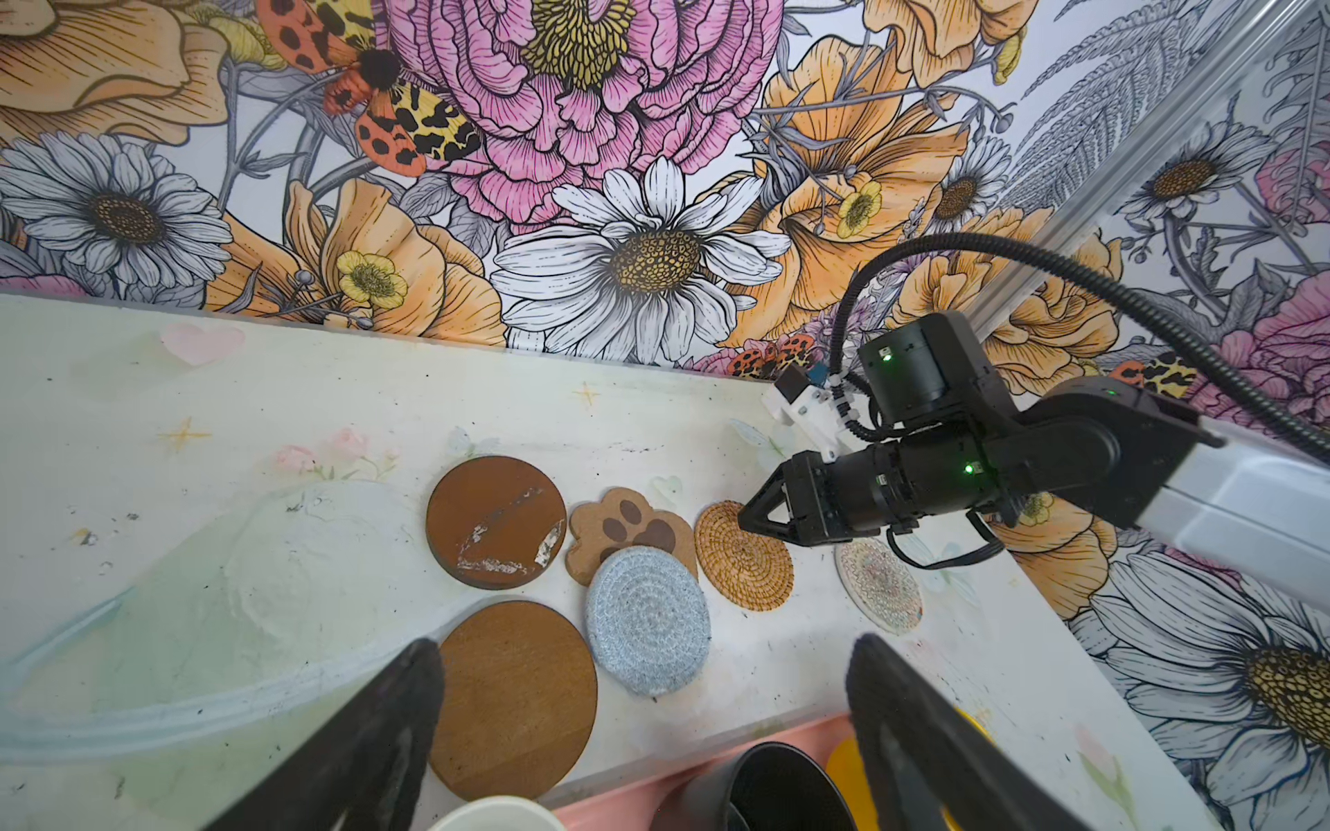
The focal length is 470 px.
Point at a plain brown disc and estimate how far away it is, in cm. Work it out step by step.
Pixel: (496, 514)
Opposite edges: (426, 522), (566, 522)
Apparent size = 566 - 426 = 140 px
True size ≈ 10.7 cm
Depth = focal length × true size / apparent size = 470 × 10.7 / 140 = 35.9 cm
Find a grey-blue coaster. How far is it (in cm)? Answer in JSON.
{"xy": [648, 621], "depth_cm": 36.6}
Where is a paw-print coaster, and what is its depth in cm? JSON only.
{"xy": [616, 523], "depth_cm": 42.2}
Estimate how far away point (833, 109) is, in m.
0.465
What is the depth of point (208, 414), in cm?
34.9
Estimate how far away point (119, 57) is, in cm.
30.7
